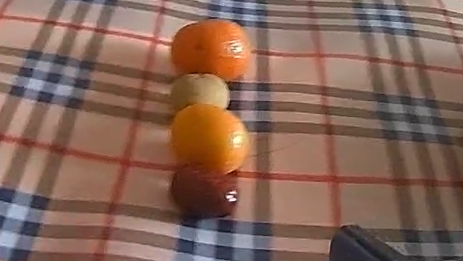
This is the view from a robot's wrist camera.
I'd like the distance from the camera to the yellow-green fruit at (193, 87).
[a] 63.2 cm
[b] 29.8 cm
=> [b]
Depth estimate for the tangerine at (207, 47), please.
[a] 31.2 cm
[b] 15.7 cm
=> [a]
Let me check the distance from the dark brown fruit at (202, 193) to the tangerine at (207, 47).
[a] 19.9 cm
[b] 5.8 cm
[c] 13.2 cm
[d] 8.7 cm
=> [d]
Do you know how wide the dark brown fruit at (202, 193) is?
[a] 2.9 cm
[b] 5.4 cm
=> [a]
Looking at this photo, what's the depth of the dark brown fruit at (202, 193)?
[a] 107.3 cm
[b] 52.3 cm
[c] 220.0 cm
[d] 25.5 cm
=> [d]
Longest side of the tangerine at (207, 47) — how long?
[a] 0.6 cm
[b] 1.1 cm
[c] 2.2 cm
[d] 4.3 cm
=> [d]
